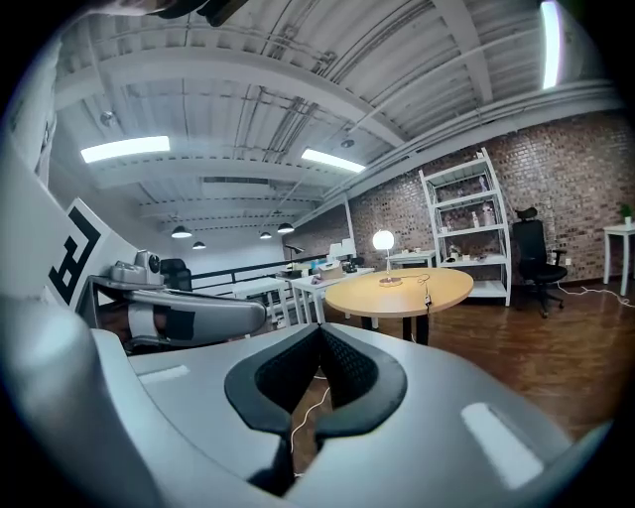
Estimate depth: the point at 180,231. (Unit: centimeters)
284.5 centimeters
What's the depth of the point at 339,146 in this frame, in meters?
2.518 meters
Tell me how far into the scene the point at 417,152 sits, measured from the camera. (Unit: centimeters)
226.3 centimeters
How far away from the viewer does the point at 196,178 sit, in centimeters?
254.3 centimeters
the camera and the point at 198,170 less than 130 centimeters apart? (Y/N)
N
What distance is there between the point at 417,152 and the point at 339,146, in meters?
1.509 meters
